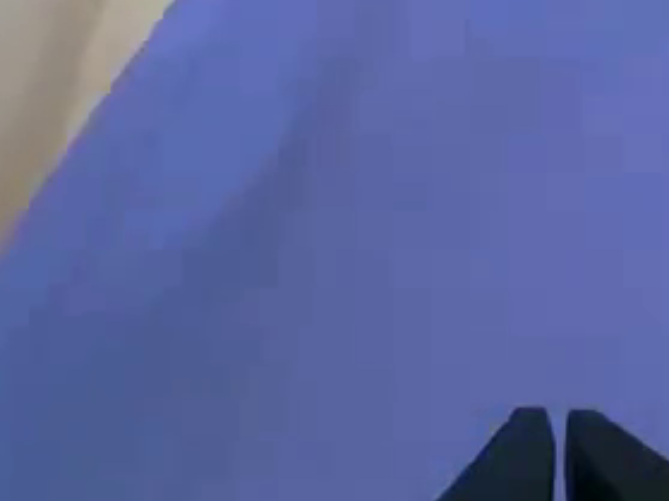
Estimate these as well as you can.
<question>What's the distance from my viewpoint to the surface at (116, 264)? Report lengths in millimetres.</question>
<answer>Roughly 135 millimetres from the viewpoint.</answer>
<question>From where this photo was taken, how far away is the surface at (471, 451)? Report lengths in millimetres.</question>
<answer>162 millimetres or so.</answer>
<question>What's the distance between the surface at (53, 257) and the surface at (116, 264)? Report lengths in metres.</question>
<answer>Best guess: 0.009 metres.</answer>
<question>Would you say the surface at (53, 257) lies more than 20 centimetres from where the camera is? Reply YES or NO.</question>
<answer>NO</answer>
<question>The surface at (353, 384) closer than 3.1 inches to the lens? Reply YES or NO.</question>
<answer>NO</answer>
